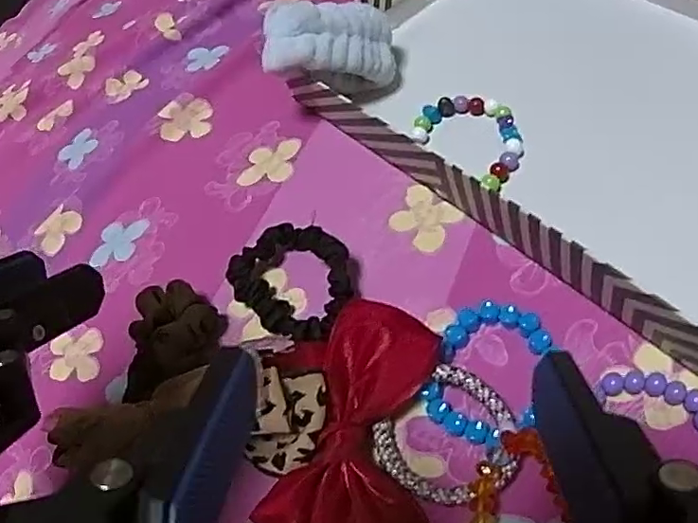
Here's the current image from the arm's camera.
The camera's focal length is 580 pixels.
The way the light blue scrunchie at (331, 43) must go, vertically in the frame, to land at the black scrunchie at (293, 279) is down.
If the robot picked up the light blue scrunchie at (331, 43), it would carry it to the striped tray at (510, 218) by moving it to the right in the frame.
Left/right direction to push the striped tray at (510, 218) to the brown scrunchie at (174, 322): left.
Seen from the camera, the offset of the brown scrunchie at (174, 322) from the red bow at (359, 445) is 90mm left, 38mm up and 46mm forward.
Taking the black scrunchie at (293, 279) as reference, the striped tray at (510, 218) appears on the right side in the photo.
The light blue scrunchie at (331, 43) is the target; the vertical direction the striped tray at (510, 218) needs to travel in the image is up.
